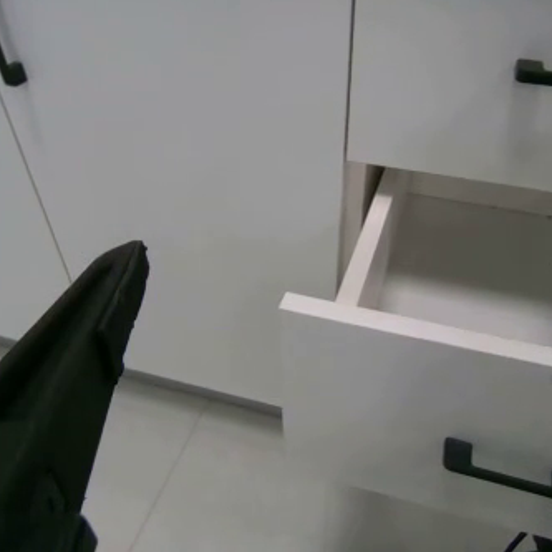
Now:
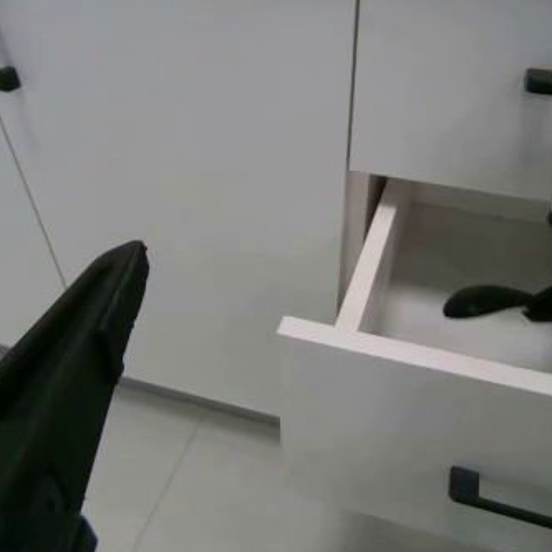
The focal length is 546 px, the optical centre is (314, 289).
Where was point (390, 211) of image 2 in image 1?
[387, 200]
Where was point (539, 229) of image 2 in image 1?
[535, 220]
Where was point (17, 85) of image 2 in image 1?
[23, 79]
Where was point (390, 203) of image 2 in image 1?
[387, 192]
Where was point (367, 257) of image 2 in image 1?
[364, 242]
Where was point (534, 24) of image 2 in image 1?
[523, 15]
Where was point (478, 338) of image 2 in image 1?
[473, 324]
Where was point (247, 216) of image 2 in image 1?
[248, 206]
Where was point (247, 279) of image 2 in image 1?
[248, 268]
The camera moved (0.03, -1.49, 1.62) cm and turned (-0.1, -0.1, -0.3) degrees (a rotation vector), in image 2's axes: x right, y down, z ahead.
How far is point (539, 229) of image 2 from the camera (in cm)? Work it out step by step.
In image 1: (535, 220)
Lens distortion: small
Without the rotation = (535, 220) rotated by (0.1, 0.1, 0.3) degrees = (537, 220)
Shift in y = 220 - 229 = -9 px, too small to triangulate
Depth ≈ 71.2 cm
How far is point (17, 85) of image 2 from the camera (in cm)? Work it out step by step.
In image 1: (23, 79)
Lens distortion: small
Without the rotation = (23, 79) rotated by (0.1, 0.1, 0.3) degrees = (25, 77)
Shift in x = 25 - 17 = 8 px, too small to triangulate
Depth ≈ 53.7 cm
